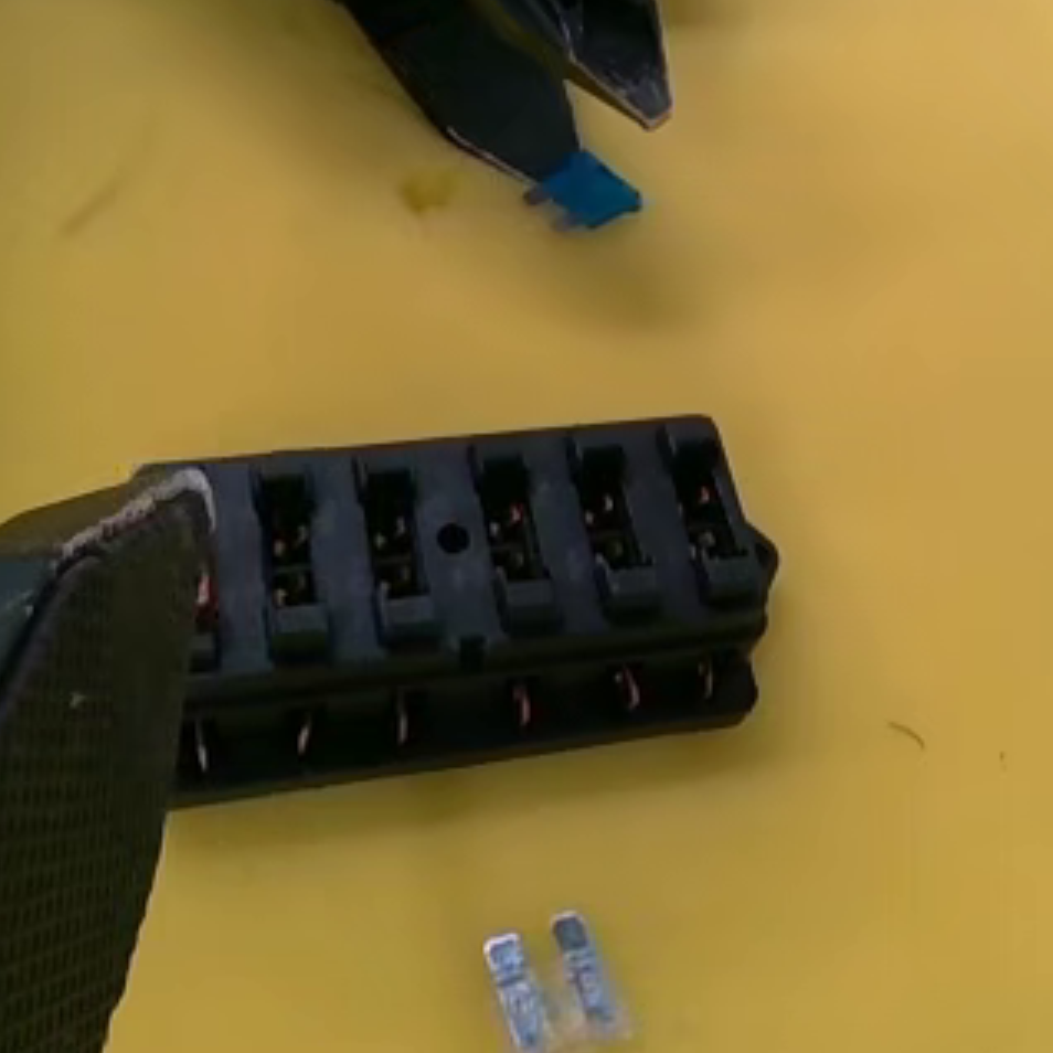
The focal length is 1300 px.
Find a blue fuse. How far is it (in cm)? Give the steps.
Pixel: (591, 988)
Endpoints: (564, 912), (609, 1036)
Apparent size = √((609 - 564)² + (1036 - 912)²) = 132 px
Physical size ≈ 1.8 cm
Distance from the camera = focal length · physical size / apparent size = 1300 · 1.8 / 132 = 17.7 cm
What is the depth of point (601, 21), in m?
0.220
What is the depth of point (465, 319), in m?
0.244
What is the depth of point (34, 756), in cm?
6.8
